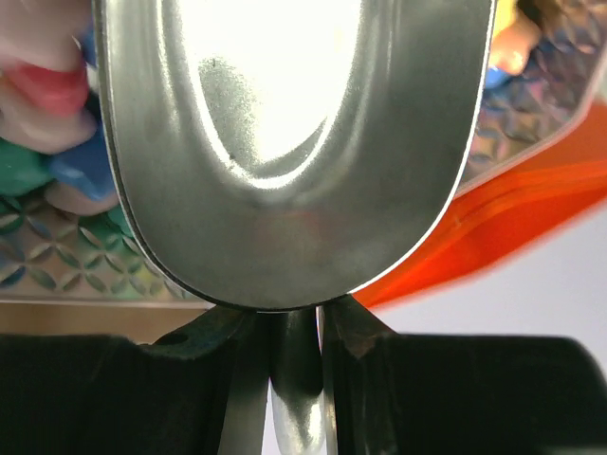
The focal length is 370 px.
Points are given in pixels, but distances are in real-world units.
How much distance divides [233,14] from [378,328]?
3.52 inches

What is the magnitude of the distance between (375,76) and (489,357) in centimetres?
10.0

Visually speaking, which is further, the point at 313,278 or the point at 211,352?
the point at 313,278

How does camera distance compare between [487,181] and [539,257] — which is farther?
[539,257]

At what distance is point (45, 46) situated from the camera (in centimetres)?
9.2

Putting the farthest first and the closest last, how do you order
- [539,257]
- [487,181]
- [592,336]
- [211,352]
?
[539,257]
[592,336]
[487,181]
[211,352]

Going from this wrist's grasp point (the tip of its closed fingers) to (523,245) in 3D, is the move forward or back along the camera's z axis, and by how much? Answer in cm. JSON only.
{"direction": "forward", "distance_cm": 19.2}

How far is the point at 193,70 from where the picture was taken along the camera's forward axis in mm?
104

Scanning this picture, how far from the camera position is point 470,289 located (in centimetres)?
58.9

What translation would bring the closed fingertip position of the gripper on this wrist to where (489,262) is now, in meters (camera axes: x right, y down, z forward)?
(0.177, 0.016, 0.206)

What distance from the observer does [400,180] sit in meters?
0.12

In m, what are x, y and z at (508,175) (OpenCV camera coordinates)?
(0.091, -0.023, 0.171)

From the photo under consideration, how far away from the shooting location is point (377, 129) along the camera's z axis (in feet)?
0.39

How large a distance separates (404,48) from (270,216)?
0.06 metres

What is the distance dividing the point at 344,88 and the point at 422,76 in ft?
0.08

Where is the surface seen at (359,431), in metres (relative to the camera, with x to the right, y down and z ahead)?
(0.006, 0.024, 0.044)

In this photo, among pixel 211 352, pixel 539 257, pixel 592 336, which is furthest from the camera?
pixel 539 257

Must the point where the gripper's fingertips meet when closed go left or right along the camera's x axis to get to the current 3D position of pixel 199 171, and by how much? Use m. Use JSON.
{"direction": "left", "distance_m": 0.027}

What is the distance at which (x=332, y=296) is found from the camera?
10.4cm

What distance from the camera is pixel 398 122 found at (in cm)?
11.4

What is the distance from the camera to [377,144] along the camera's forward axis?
119mm

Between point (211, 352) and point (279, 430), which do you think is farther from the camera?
point (279, 430)

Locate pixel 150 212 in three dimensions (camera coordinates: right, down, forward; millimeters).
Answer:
(-39, -3, 89)

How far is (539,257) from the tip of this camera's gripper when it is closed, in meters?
0.54

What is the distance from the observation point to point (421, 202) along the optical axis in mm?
110

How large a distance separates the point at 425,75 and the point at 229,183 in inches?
2.60
